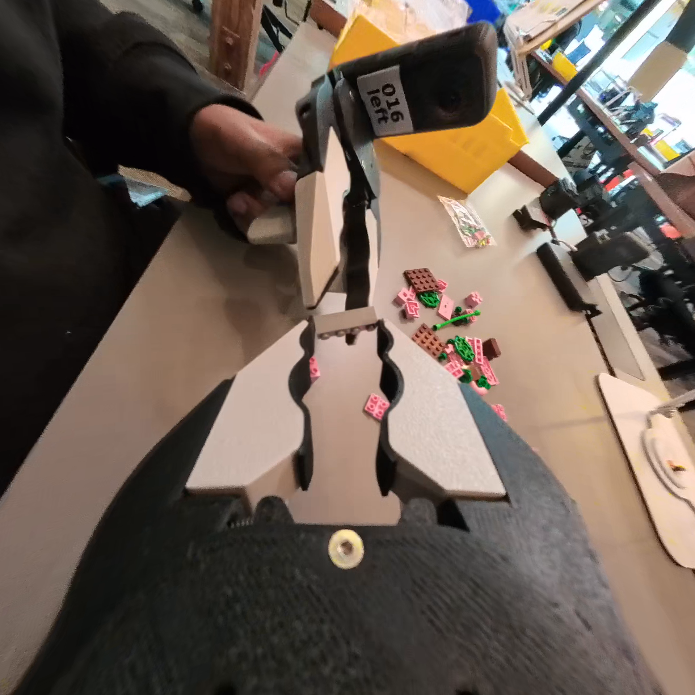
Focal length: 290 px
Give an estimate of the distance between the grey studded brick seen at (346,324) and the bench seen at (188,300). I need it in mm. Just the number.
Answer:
122
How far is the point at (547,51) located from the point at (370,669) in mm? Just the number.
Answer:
5396
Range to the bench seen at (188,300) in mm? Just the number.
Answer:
200
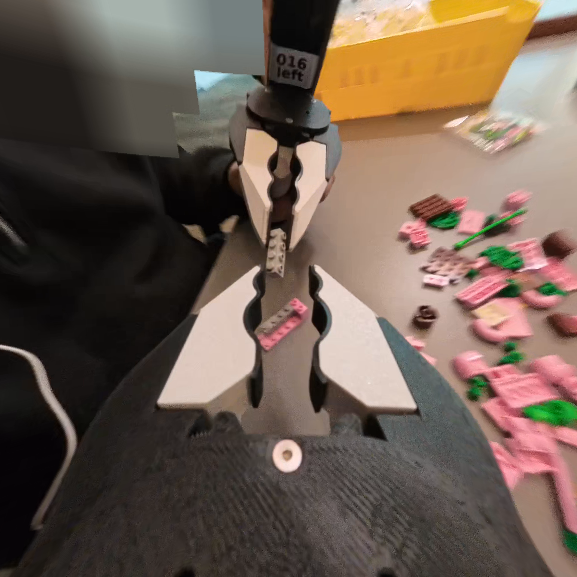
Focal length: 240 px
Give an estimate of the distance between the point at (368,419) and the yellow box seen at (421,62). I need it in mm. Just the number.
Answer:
496
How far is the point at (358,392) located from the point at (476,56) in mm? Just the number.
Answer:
506
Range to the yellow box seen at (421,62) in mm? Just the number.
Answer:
353
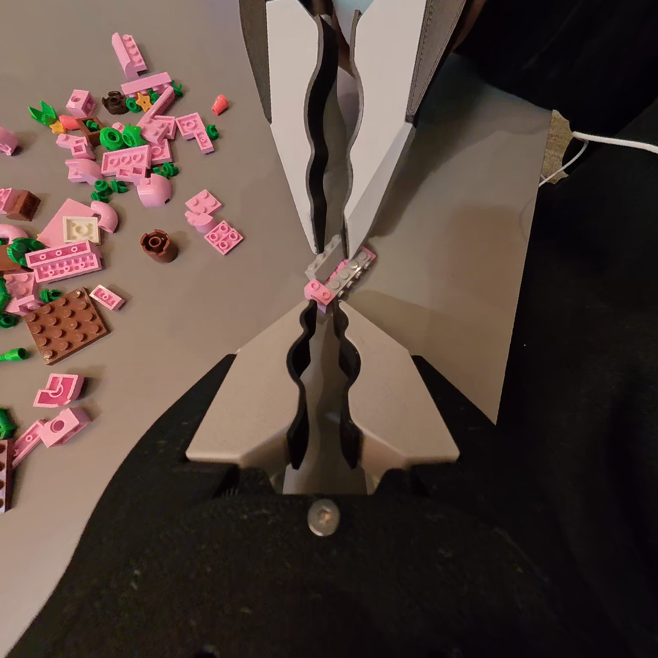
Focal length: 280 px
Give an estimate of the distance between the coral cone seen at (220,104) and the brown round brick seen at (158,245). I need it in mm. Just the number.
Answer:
117
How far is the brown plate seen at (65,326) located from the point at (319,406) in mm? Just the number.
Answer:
143
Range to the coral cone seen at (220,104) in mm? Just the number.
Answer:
191
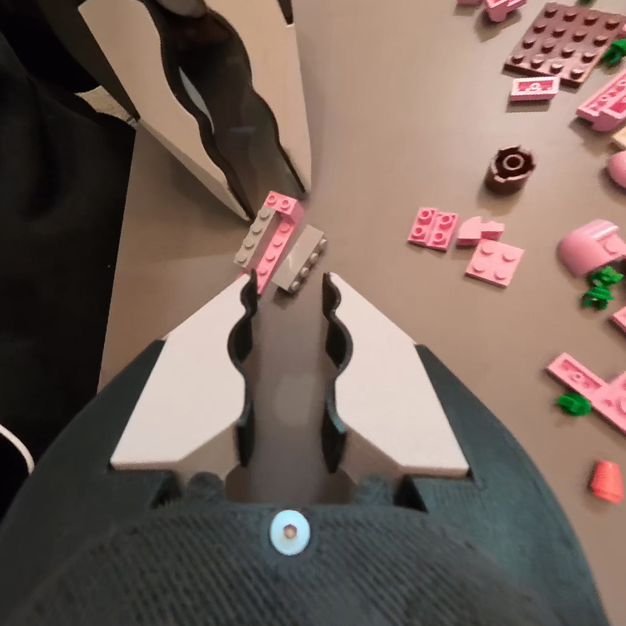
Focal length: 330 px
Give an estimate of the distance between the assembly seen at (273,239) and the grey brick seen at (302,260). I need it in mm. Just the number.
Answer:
21
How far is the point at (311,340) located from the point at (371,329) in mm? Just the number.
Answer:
58
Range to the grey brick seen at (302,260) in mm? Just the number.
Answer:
156
